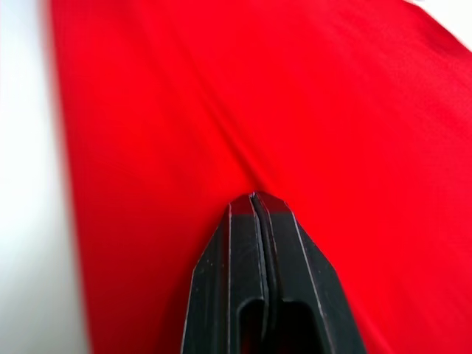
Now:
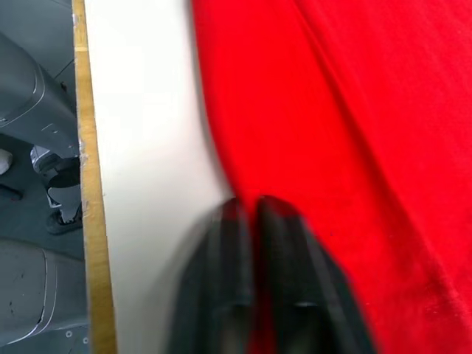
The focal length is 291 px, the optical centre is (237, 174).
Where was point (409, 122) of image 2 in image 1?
[386, 233]
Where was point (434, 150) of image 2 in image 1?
[424, 265]
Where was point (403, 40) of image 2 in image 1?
[351, 124]
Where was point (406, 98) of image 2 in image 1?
[374, 200]
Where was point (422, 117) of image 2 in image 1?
[398, 222]
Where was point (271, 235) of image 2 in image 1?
on the gripper
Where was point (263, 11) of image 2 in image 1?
[181, 129]
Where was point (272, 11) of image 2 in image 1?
[193, 127]
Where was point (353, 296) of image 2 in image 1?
on the gripper
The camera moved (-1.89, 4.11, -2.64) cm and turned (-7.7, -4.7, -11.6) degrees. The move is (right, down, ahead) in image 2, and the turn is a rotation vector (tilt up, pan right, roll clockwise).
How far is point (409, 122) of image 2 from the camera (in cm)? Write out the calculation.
Same point in image 1: (386, 233)
Lens distortion: small
Corrected for the turn = (386, 233) rotated by (7.7, 4.7, 11.6) degrees = (402, 227)
Shift in y = 227 − 122 = 105 px
Pixels from centre = 227 − 174 = 53 px
Depth = (focal length × move down − pixels from centre × move ahead) ÷ shift = (291 × 4.11 − 53 × (-2.64)) ÷ 105 = (1196.01 − (-139.92)) ÷ 105 = 1335.93 ÷ 105 = 12.7 cm
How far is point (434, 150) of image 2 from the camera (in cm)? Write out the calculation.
Same point in image 1: (424, 265)
Lens distortion: small
Corrected for the turn = (424, 265) rotated by (7.7, 4.7, 11.6) degrees = (432, 266)
Shift in y = 266 − 150 = 116 px
Pixels from centre = 266 − 174 = 92 px
Depth = (focal length × move down − pixels from centre × move ahead) ÷ shift = (291 × 4.11 − 92 × (-2.64)) ÷ 116 = (1196.01 − (-242.88)) ÷ 116 = 1438.89 ÷ 116 = 12.4 cm
